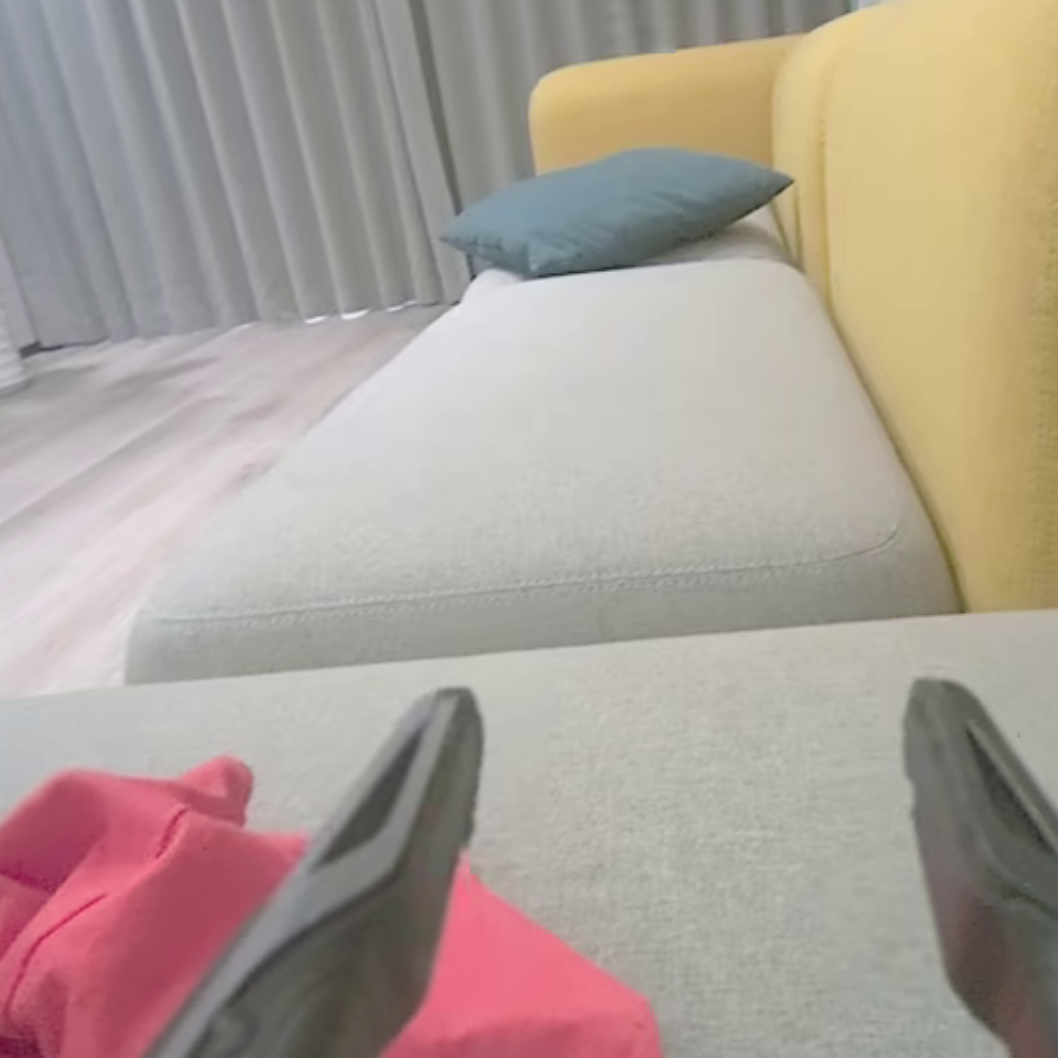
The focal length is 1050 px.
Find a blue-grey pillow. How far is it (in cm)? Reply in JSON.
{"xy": [614, 210], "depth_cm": 167.4}
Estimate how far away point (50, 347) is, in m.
3.908
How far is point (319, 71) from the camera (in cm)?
346.6
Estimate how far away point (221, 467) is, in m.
2.222
